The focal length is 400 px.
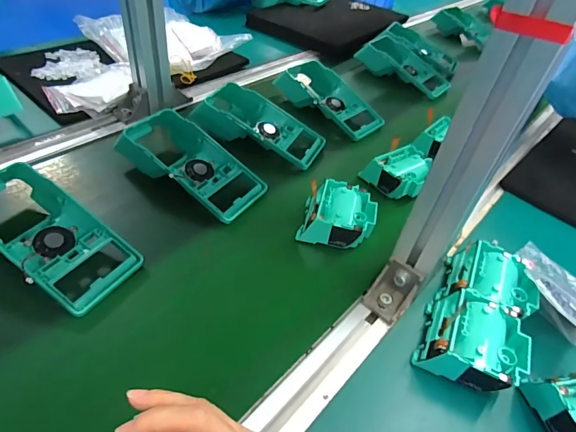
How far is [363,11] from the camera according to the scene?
995 mm

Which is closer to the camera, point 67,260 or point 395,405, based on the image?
point 395,405

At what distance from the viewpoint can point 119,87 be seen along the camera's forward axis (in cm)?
57.9

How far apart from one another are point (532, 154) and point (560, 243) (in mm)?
178

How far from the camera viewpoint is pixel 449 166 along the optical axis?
306mm

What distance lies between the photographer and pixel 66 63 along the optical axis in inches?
25.75

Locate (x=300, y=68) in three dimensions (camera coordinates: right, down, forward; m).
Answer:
(0.023, -0.270, 0.727)

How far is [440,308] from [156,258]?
0.284 meters

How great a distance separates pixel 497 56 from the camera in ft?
0.824

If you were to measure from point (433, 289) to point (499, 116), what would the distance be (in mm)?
209

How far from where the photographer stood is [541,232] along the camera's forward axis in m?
0.504

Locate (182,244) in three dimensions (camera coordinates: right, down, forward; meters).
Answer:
(-0.113, 0.030, 0.427)

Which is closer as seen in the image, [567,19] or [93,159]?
[567,19]

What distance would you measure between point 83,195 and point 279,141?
0.259 meters

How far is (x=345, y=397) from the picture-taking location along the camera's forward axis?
0.327m

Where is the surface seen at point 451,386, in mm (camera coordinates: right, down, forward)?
(138, 145, 337)

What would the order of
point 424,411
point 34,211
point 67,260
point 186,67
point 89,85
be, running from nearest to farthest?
point 424,411 < point 67,260 < point 34,211 < point 89,85 < point 186,67

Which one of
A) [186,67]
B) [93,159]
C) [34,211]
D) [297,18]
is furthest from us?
[297,18]

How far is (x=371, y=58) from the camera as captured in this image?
2.578 ft

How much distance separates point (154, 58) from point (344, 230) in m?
0.364

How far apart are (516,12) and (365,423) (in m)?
0.305

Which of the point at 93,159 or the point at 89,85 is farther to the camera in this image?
the point at 89,85

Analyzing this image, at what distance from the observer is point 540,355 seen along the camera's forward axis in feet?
1.228
